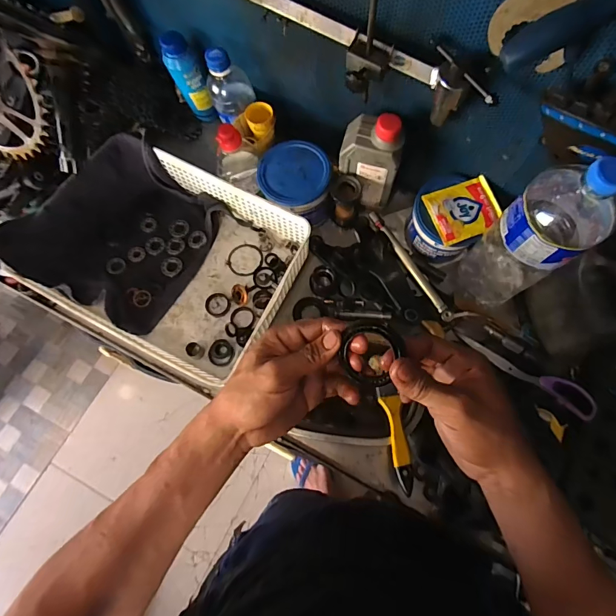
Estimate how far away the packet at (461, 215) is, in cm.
54.9
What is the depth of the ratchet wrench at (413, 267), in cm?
59.5
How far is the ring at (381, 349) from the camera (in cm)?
33.5
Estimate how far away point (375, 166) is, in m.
0.534
